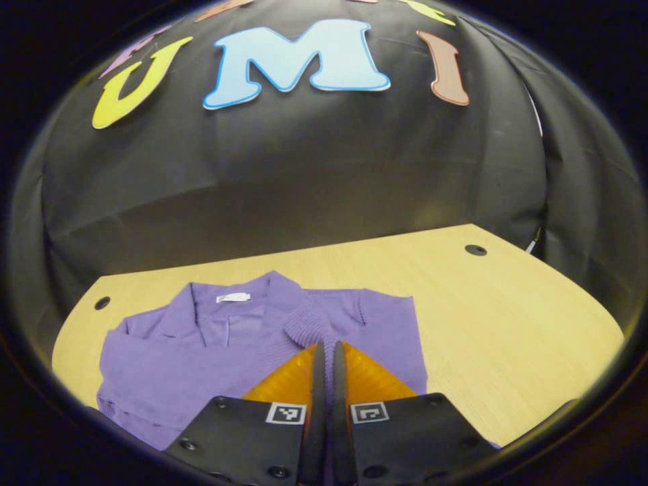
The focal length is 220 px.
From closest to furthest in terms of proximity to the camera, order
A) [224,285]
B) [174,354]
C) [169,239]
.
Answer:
1. [174,354]
2. [224,285]
3. [169,239]

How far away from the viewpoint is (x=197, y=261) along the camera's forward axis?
1.573ft

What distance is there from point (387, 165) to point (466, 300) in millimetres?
357

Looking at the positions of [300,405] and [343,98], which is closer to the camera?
[300,405]

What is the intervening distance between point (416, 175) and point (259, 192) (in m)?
0.373

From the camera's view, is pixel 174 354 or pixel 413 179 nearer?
pixel 174 354

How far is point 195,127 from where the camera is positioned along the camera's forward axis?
0.344 meters

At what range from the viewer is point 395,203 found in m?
0.501

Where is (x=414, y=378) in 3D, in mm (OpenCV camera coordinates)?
(91, 154, 162)

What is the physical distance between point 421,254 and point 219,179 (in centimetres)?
47.2

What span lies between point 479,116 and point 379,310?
0.676 meters

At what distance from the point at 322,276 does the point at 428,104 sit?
0.535m

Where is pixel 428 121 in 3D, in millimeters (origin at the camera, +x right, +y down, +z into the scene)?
(257, -343, 409)

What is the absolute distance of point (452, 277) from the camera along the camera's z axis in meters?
0.335

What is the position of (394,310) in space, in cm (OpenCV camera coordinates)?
(9.7, 10.5, 27.4)

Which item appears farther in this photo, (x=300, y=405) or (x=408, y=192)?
(x=408, y=192)

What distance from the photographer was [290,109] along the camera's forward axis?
35.6 centimetres

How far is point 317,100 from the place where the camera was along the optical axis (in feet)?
1.155

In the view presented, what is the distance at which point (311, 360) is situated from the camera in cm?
11.5

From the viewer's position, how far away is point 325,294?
13.45 inches

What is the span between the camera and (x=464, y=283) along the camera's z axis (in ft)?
1.027

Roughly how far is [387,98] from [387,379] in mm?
535

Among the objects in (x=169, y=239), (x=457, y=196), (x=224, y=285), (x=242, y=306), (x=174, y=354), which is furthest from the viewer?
(x=457, y=196)
